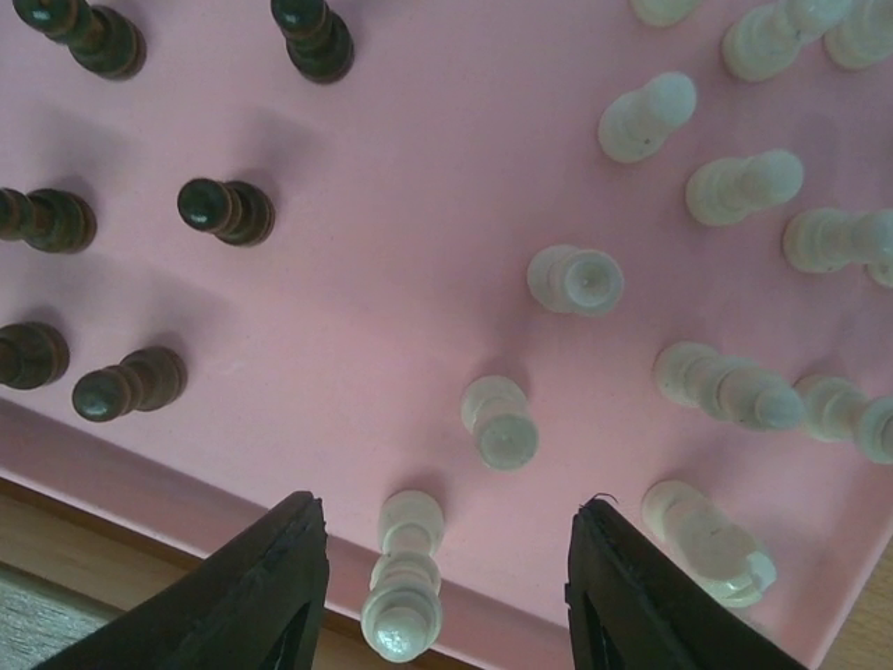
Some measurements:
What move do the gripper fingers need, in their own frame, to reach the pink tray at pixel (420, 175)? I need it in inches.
It needs 0.3 inches left, 1.9 inches up and 2.6 inches forward.
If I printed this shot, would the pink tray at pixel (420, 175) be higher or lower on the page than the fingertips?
The pink tray at pixel (420, 175) is higher in the shot.
